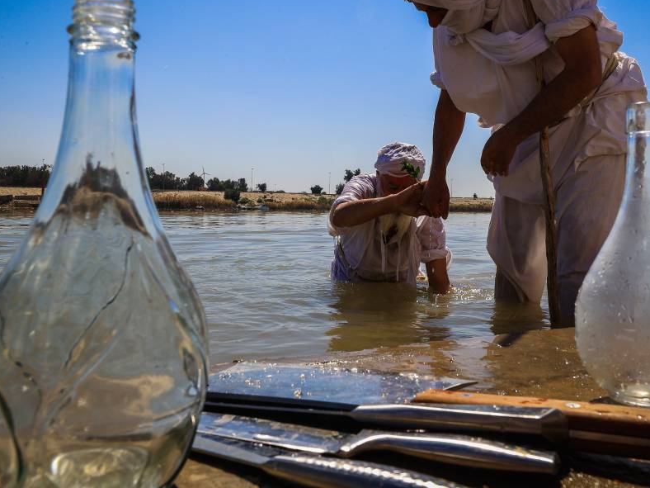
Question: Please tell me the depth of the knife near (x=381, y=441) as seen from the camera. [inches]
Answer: 19.2 inches

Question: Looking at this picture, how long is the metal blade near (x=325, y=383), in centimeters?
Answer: 24.0 centimeters

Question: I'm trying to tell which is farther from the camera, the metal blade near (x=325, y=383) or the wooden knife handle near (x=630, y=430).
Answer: the metal blade

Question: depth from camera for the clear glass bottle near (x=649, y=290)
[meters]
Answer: 0.555 meters

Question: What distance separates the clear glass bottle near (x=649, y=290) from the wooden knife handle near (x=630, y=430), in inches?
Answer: 4.6 inches

